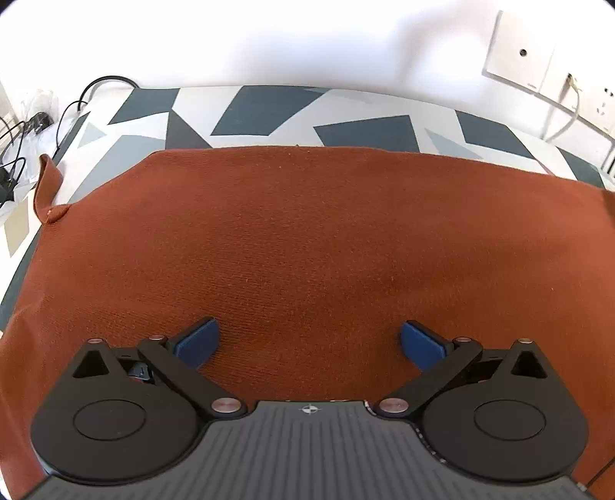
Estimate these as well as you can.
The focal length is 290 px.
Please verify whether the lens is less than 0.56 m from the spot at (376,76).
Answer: Yes.
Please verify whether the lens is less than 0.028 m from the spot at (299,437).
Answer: No.
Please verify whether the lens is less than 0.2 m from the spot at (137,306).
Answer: Yes.
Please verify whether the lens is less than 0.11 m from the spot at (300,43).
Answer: No.
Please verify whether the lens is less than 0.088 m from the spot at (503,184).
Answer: No.
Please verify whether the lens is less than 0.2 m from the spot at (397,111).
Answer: No.
